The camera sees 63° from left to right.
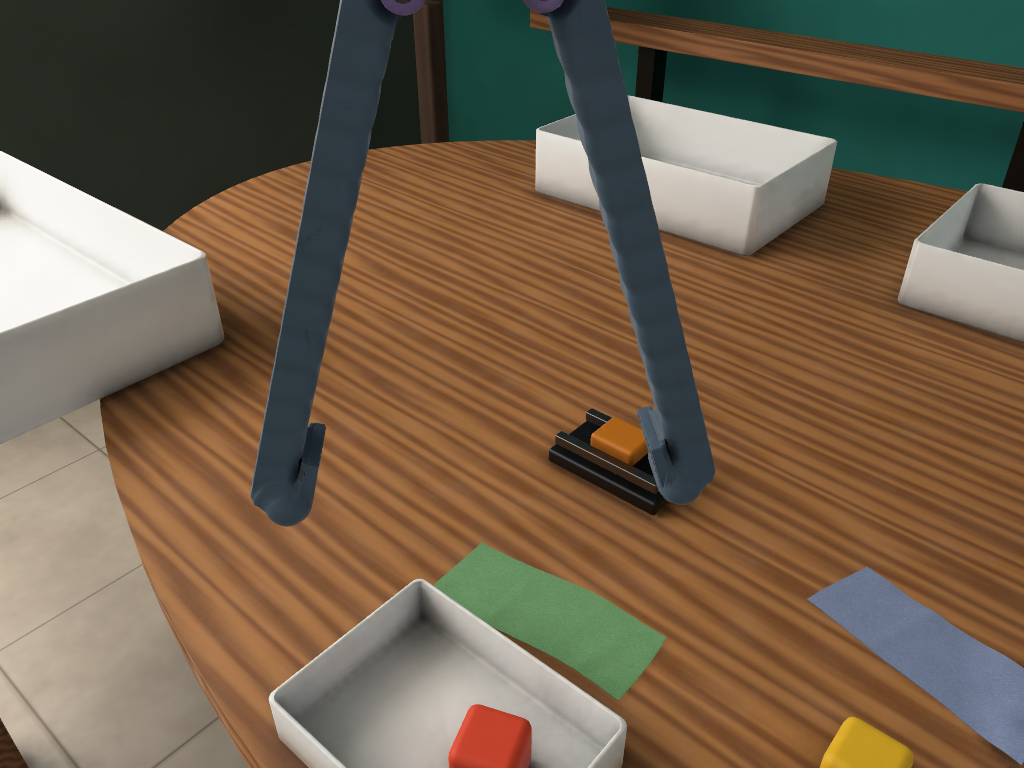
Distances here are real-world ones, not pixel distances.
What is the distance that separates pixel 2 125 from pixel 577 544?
2.02 metres

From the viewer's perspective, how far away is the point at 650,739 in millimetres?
650

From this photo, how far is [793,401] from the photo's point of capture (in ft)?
3.36

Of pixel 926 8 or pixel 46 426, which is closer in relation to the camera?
pixel 926 8

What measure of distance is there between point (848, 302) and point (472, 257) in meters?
0.58

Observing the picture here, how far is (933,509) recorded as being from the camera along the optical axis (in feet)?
2.83

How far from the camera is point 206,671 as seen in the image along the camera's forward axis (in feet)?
2.31

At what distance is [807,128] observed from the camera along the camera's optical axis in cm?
236.5

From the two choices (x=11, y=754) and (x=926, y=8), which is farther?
(x=926, y=8)

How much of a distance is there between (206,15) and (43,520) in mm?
1460

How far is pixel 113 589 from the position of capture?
175.1 cm

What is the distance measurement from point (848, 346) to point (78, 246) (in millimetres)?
1187

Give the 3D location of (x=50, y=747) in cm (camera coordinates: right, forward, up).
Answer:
(-80.0, 145.3, -63.0)

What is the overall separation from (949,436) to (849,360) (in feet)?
0.57

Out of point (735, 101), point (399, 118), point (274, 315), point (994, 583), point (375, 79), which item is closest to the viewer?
point (375, 79)

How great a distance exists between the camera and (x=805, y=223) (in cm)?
147.0

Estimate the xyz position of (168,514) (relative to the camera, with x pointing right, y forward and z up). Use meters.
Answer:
(-0.353, 0.862, -0.134)

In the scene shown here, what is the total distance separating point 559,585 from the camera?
2.557 feet

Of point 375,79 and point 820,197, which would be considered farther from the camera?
point 820,197

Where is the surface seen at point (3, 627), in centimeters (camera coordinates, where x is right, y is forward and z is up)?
(-101.2, 166.9, -48.5)

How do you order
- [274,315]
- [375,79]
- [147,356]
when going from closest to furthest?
1. [375,79]
2. [147,356]
3. [274,315]

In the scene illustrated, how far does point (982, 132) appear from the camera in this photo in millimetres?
2081

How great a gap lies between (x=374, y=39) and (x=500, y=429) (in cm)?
68.5
